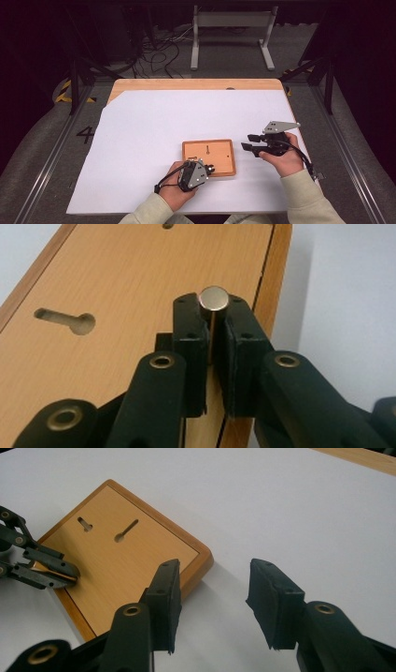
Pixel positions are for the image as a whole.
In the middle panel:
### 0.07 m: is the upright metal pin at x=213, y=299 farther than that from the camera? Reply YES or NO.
YES

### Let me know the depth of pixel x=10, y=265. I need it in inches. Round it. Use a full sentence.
The distance between the lens and pixel x=10, y=265 is 10 in.

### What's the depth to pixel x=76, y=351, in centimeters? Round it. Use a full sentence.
Along the camera's viewing axis, pixel x=76, y=351 is 11 cm out.

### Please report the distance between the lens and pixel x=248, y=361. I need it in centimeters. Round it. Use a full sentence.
The depth of pixel x=248, y=361 is 8 cm.

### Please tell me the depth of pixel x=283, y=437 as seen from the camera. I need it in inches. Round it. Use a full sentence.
Seen from the camera, pixel x=283, y=437 lies at a depth of 3 in.

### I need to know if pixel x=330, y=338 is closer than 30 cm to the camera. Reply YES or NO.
YES

